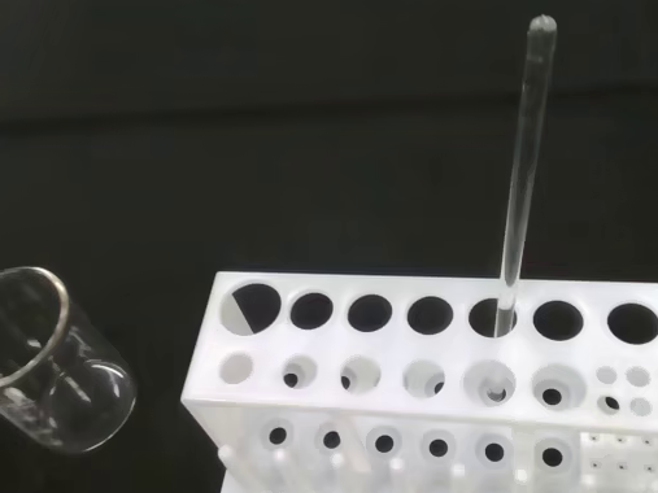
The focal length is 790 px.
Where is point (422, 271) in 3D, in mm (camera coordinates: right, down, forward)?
(57, 16, 485)

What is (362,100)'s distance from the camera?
0.58m

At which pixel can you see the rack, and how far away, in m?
(458, 402), 0.339 m

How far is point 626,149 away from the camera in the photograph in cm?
51.1

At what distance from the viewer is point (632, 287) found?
35.5cm

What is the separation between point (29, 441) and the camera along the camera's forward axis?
18.46 inches

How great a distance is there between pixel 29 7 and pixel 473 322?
562mm

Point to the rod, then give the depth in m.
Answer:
[521, 170], 0.285 m

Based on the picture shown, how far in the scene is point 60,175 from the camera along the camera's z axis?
594mm

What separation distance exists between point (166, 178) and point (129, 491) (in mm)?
226

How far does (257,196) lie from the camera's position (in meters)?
0.55

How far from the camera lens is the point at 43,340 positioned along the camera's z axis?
17.26 inches

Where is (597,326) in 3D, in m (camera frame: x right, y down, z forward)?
(0.117, 0.035, 0.347)

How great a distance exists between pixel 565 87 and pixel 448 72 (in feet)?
0.28

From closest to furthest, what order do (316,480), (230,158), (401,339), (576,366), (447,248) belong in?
(576,366) < (401,339) < (316,480) < (447,248) < (230,158)

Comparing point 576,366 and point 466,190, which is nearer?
point 576,366

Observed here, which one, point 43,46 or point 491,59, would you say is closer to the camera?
point 491,59

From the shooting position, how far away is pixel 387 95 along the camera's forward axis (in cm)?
58.0

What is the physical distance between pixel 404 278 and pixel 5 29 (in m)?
0.51
